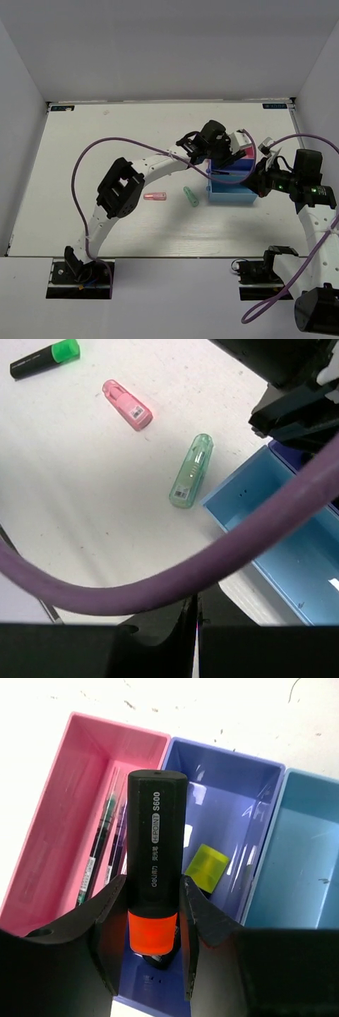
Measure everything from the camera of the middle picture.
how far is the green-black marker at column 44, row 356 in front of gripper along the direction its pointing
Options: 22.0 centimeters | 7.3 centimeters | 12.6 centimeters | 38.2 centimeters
38.2 centimeters
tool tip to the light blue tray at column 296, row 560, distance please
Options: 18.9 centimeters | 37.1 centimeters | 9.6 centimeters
18.9 centimeters
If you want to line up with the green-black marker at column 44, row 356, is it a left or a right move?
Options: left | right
left
